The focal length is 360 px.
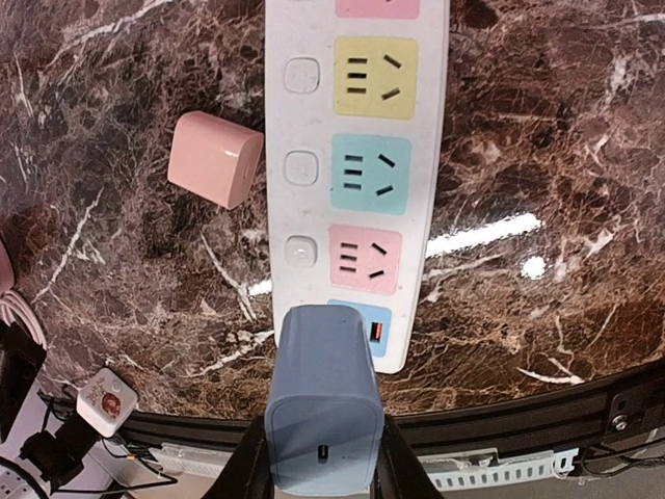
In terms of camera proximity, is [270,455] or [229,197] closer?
[270,455]

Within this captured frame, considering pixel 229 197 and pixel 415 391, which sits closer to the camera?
pixel 229 197

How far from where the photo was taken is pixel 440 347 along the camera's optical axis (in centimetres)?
21.4

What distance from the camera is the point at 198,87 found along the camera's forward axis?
0.183 m

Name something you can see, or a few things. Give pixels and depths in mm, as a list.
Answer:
- light blue plug [323, 411]: 72 mm

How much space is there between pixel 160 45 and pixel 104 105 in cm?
6.6

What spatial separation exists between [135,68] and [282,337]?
200 millimetres

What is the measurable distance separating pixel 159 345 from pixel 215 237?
0.475ft

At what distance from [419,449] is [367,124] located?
0.261 metres

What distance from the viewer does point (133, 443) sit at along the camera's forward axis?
447 mm

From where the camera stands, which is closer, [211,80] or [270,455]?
[270,455]

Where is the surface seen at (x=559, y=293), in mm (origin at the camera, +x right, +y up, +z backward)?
(139, -25, -176)

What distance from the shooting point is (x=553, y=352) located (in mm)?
193

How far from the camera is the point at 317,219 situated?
0.166m

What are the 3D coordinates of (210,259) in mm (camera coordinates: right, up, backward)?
(-76, -6, -234)

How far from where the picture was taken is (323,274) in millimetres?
178

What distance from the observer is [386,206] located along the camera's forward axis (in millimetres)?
154

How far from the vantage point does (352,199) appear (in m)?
0.157
